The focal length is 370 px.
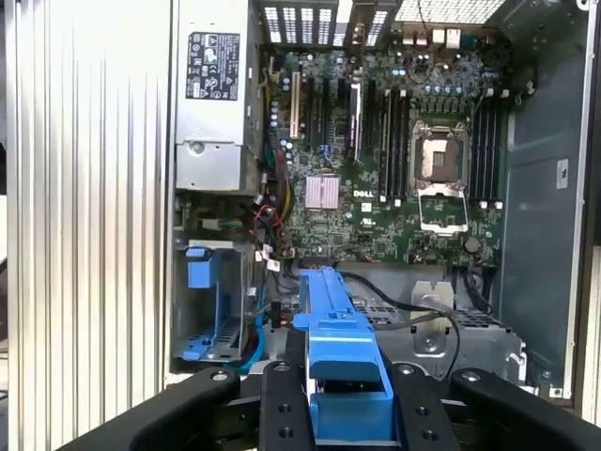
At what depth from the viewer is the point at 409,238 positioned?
0.512 m

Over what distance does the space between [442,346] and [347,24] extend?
0.395 m

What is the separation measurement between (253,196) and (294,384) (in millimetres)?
419

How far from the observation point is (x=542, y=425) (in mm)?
81

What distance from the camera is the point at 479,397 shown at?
96 mm

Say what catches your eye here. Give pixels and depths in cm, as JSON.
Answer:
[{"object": "blue bracket", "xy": [332, 338], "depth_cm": 10.7}, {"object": "motherboard", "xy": [394, 150], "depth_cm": 50.2}]

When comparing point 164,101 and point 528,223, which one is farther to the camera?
point 528,223

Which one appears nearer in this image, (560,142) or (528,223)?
(560,142)

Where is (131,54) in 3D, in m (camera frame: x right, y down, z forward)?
(-0.240, -0.251, 0.525)

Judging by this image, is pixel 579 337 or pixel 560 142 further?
pixel 560 142

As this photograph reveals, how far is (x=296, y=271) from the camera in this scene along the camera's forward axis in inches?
20.36

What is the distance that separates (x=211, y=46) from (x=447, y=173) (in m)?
0.337

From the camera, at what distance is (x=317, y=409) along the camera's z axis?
93 mm

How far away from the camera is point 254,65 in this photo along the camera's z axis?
0.406 metres

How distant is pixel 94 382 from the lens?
0.547 meters

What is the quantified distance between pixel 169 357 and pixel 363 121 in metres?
0.372

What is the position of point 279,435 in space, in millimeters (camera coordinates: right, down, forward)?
(-4, 42, 76)

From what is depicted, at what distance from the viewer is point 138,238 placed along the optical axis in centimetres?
54.0
